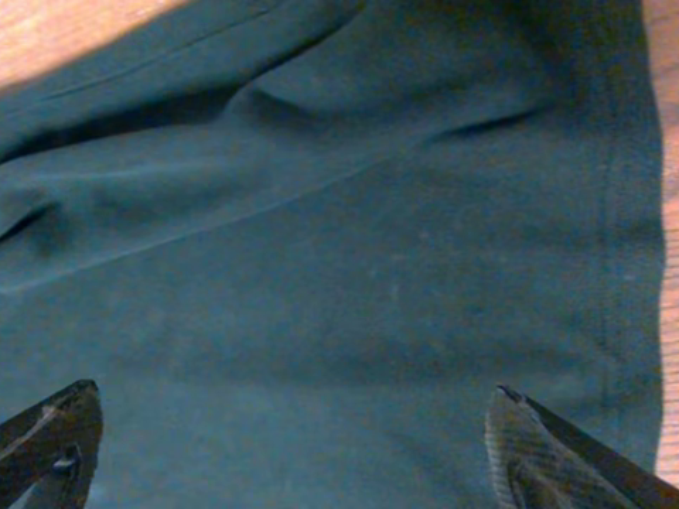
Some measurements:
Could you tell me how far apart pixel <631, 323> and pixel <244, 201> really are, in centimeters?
17.1 centimeters

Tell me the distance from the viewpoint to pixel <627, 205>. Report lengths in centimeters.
18.5 centimeters

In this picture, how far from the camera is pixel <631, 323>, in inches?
7.6 inches

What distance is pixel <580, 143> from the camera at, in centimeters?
18.3 centimeters

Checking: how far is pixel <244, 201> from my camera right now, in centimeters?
21.5 centimeters

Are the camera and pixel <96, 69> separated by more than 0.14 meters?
Yes

